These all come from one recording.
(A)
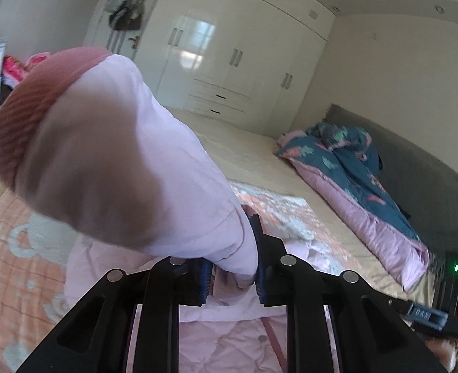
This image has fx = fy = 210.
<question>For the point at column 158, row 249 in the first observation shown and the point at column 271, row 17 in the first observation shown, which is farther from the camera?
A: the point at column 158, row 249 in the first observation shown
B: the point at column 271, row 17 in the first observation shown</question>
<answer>B</answer>
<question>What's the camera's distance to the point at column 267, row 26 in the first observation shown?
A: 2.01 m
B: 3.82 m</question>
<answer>A</answer>
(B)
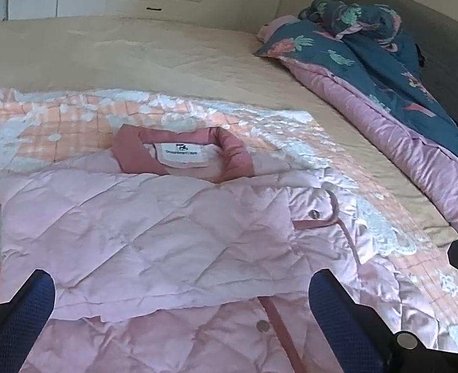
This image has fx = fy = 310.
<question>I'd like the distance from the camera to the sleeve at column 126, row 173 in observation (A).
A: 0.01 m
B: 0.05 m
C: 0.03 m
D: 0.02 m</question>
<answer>B</answer>
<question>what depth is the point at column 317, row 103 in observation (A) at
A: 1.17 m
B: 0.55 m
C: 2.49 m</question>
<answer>C</answer>
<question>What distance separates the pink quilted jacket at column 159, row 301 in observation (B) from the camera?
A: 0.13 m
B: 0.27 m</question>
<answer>B</answer>
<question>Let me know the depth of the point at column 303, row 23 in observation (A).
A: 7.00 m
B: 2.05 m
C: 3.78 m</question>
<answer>B</answer>
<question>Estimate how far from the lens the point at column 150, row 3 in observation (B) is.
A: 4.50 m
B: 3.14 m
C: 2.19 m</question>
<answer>C</answer>
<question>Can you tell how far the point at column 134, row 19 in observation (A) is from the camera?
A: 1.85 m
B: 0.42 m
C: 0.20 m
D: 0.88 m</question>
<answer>A</answer>
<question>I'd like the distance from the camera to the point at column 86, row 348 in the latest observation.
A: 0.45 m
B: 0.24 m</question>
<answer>B</answer>
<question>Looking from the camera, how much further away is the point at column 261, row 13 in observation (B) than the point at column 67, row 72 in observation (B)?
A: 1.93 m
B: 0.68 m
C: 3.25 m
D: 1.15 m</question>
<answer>A</answer>
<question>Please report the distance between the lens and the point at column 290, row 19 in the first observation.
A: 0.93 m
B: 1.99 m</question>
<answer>B</answer>
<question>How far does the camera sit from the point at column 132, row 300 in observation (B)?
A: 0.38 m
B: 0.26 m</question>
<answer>B</answer>
